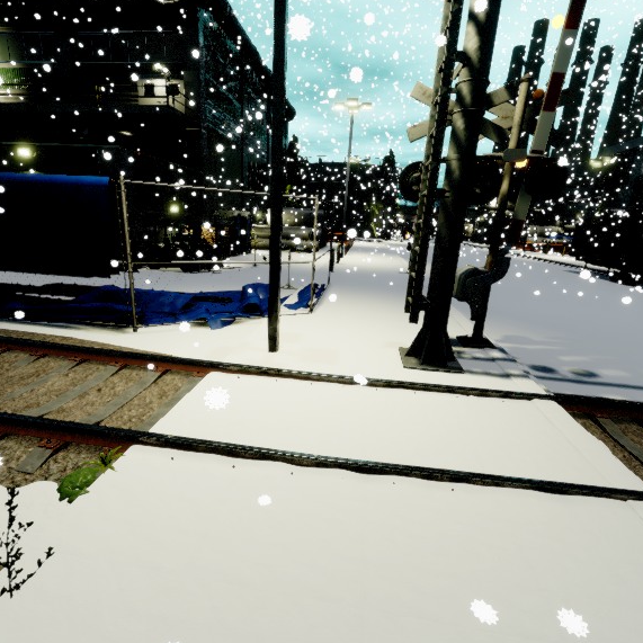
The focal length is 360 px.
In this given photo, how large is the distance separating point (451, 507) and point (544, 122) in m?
7.14

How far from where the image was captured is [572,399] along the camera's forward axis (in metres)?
5.45

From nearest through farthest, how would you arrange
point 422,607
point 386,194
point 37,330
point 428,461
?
point 422,607 < point 428,461 < point 37,330 < point 386,194

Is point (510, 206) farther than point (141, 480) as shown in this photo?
Yes

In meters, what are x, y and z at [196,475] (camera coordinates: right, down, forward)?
(-1.22, 1.51, 3.45)

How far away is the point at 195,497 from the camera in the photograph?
317 centimetres

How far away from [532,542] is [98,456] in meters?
4.04

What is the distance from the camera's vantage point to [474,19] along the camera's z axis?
538 centimetres

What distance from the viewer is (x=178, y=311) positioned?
9.17 metres

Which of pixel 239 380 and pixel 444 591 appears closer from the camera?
pixel 444 591

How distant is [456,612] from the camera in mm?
2367

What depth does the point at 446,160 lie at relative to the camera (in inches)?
235

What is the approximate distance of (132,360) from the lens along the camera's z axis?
5943 millimetres

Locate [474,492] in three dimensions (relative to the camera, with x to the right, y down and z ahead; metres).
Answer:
(1.47, 1.66, 3.48)

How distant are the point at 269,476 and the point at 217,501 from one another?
0.54 m

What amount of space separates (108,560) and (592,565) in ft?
11.9

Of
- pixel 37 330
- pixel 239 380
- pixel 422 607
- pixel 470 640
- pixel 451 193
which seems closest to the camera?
pixel 470 640

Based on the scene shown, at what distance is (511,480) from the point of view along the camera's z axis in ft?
11.6

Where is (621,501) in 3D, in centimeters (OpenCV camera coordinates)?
(288, 174, 351)

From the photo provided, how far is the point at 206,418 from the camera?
14.6 ft

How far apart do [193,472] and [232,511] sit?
27.0 inches

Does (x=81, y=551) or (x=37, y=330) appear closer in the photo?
(x=81, y=551)

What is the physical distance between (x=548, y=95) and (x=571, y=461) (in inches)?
254
